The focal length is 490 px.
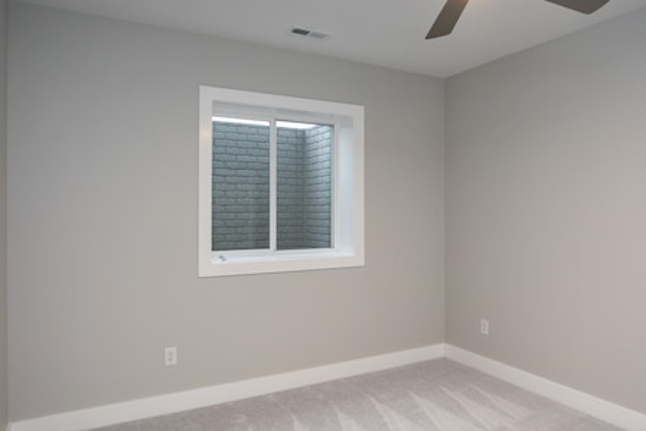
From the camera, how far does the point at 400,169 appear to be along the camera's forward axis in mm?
4132

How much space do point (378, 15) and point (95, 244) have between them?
2214mm

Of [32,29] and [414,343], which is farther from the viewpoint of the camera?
[414,343]

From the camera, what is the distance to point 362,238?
3.96 metres

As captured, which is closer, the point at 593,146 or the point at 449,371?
the point at 593,146

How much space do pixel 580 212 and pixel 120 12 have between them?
314 cm

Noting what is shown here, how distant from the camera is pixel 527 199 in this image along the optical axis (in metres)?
3.48

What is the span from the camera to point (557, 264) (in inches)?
127

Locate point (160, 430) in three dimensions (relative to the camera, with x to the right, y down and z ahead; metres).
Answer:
(-0.96, 1.29, 2.99)

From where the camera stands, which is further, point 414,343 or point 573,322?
point 414,343

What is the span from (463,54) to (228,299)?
2502mm

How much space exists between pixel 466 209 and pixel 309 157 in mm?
1407

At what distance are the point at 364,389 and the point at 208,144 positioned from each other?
81.1 inches

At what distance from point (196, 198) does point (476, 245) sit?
2.22 meters

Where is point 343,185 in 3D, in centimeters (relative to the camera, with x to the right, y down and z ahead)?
(18, -25, 407)

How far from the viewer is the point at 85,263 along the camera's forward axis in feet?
10.1

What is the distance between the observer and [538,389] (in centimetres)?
332

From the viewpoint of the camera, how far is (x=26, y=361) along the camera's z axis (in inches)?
116

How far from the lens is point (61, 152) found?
3.04 metres

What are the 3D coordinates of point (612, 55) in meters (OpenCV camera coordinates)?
(1.79, -0.99, 2.88)

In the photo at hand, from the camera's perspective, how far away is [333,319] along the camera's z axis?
3.84 m
